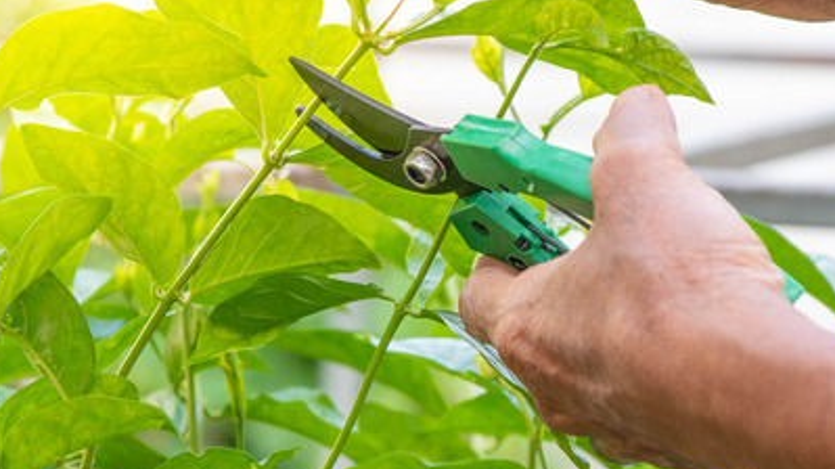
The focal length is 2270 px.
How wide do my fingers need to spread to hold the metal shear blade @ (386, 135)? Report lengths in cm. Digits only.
2.1
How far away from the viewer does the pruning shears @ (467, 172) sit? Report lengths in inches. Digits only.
28.5
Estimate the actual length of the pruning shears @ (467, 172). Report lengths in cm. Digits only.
17.9
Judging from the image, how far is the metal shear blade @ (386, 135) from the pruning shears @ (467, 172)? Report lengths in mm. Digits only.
31
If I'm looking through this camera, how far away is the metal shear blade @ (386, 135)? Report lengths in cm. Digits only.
73.7
